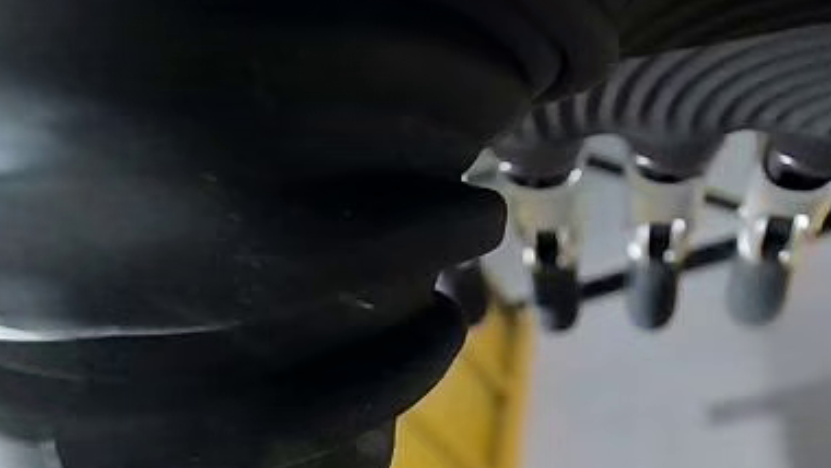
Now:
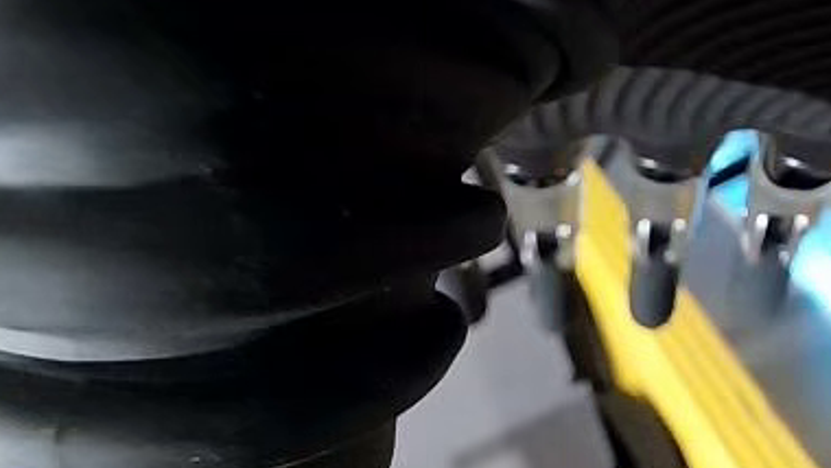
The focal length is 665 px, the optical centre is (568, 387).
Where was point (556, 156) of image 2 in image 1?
on the gripper
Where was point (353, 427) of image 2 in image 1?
on the gripper
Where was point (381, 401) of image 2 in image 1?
on the gripper
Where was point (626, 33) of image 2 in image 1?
on the gripper
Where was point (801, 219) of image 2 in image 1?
on the gripper
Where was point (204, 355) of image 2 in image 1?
on the gripper
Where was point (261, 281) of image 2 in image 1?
on the gripper
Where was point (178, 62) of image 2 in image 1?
on the gripper
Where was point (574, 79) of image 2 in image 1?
on the gripper
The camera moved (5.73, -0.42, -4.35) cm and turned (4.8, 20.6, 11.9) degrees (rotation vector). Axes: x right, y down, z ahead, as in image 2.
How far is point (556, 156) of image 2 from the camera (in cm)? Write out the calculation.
Match in image 1: it moves with the camera, so can't triangulate
Depth ≈ 11.5 cm
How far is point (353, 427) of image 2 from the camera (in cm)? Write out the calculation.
Match in image 1: it moves with the camera, so can't triangulate
Depth ≈ 6.2 cm
